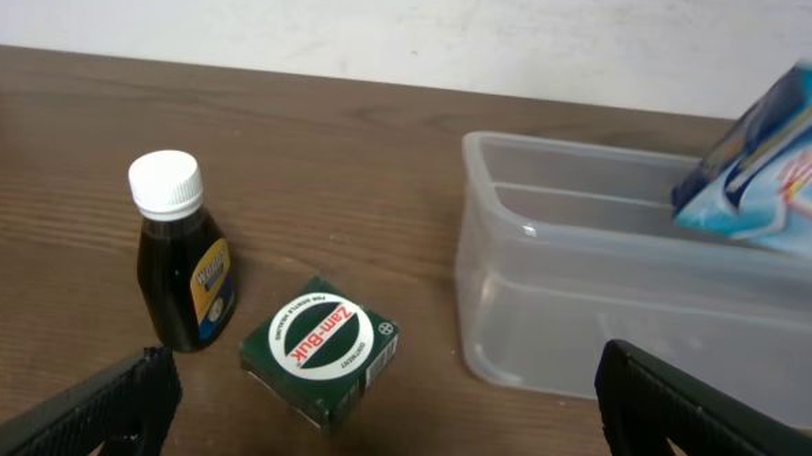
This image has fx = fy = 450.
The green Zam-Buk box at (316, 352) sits 144 mm from the gripper's fingertips.
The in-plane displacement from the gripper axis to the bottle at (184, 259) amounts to 93 mm left and 44 mm down.
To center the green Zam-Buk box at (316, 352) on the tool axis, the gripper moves 31 mm left and 95 mm down.
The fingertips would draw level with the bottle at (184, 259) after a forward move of 112 mm.
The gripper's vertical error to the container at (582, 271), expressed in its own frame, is 38 mm down.
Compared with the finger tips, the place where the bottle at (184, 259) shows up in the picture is higher.
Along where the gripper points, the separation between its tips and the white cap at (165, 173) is 117 mm.
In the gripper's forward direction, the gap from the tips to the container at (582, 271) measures 94 mm.
